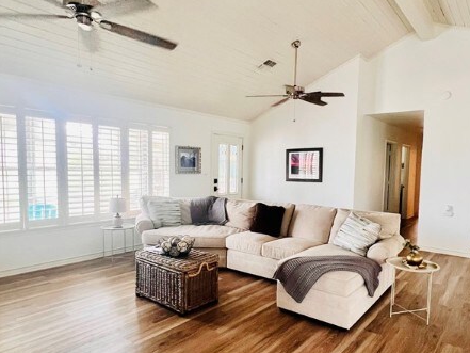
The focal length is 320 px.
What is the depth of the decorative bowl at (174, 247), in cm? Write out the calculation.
Endpoints: (158, 247), (193, 247)
Physical size ~ 36.0 cm
Size in the image = 193 - 158 = 35 px
Depth = focal length * physical size / size in the image = 320 * 36.0 / 35 = 329.1 cm
